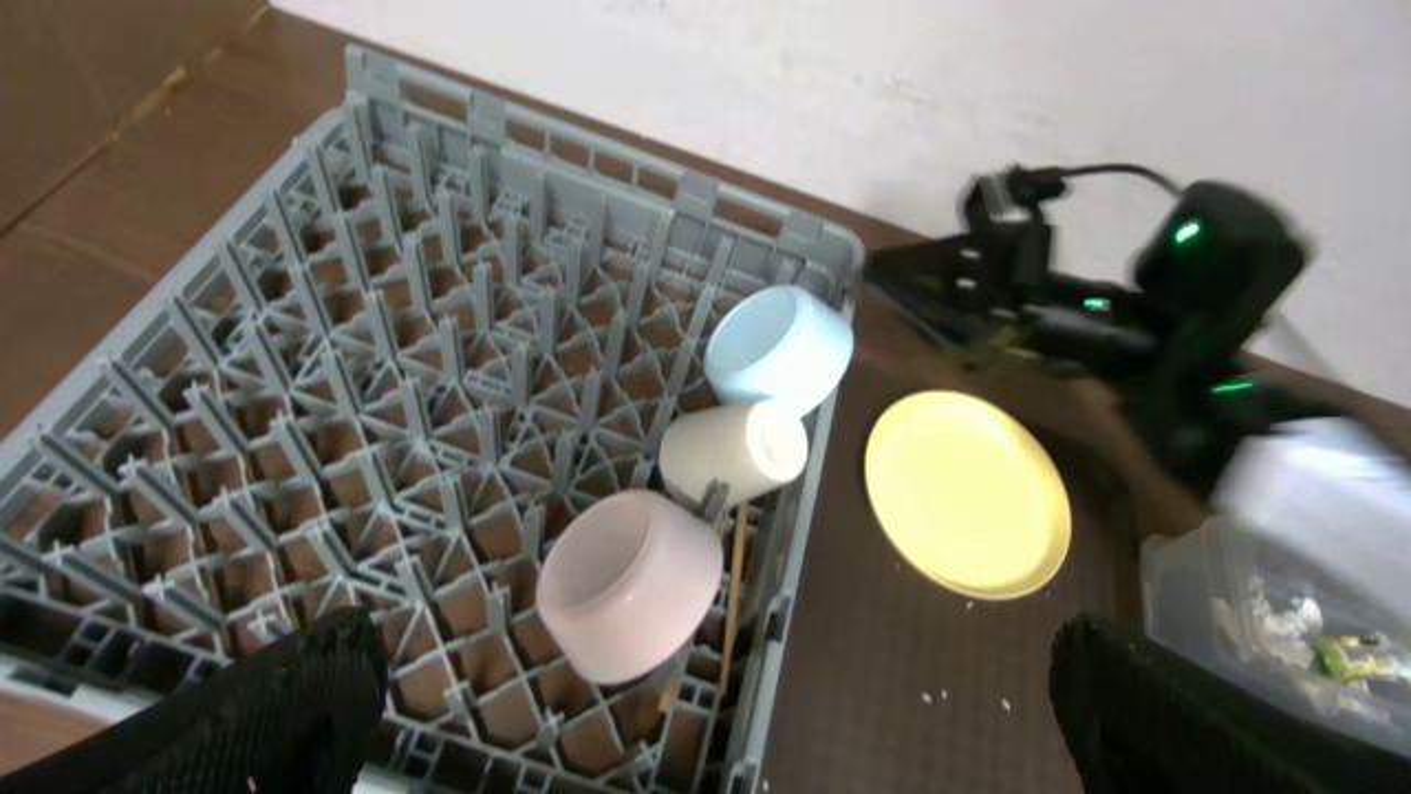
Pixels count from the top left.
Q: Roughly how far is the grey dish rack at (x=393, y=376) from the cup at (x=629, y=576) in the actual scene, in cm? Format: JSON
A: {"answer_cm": 27.6}
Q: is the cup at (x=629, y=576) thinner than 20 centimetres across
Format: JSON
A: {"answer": true}
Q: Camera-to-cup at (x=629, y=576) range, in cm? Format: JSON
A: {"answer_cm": 39.5}
